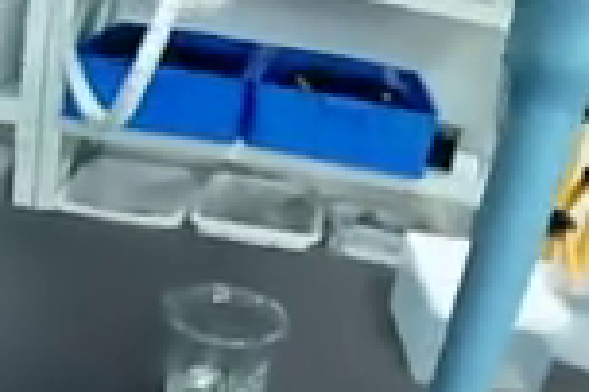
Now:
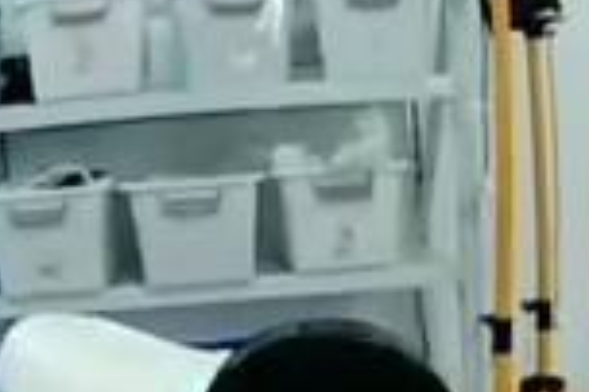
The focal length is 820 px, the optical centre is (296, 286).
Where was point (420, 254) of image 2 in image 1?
hidden
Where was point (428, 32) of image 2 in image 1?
out of view
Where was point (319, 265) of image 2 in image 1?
out of view
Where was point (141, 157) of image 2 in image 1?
out of view
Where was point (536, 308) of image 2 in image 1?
out of view
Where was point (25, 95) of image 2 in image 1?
out of view
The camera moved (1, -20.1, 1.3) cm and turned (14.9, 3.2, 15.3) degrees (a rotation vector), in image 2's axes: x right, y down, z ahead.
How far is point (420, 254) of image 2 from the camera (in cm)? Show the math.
Match in image 1: hidden, so can't triangulate
Depth by eye ≈ 218.9 cm
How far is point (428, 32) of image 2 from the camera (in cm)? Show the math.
Match in image 1: out of view, so can't triangulate
Depth by eye ≈ 177.3 cm
